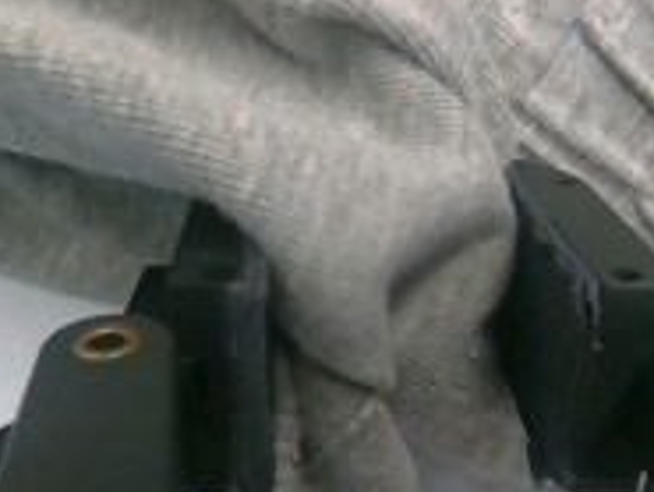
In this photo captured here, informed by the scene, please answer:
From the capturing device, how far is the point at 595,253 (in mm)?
78

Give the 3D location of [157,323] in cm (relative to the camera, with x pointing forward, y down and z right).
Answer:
(7.5, 0.8, -1.7)

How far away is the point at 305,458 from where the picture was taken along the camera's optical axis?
0.289ft

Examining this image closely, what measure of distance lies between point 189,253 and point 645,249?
0.047 metres

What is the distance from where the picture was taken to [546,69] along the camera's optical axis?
10.9 cm

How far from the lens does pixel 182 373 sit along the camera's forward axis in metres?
0.073

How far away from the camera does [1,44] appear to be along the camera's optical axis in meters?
0.073

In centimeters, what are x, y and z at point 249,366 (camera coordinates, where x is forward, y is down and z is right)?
(7.5, 1.2, -0.8)

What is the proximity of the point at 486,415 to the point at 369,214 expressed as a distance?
0.106 feet

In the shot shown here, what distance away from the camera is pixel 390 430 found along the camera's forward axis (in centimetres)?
9.0

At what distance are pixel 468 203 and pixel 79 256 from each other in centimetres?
4.9

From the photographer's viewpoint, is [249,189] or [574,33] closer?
[249,189]

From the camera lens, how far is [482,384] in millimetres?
95

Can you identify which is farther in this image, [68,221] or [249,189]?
[68,221]

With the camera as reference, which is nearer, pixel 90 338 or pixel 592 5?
pixel 90 338

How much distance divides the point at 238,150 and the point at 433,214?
0.022m

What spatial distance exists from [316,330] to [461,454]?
28 mm

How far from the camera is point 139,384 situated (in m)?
0.065

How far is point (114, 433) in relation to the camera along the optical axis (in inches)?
2.34

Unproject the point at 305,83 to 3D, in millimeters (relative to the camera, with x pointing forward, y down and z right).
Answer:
(84, -17, -2)
